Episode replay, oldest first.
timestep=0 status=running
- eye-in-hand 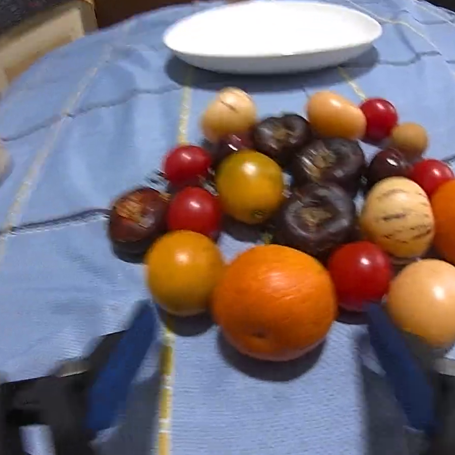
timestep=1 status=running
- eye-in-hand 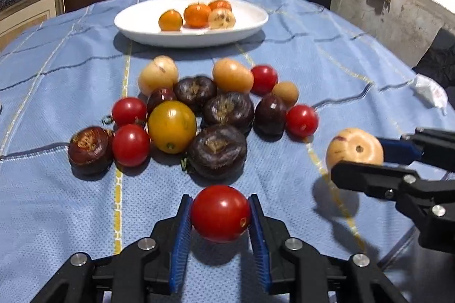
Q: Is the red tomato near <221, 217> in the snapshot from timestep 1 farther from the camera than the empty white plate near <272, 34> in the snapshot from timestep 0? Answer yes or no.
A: No
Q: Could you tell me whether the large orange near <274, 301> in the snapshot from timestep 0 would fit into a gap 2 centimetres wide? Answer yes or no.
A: No
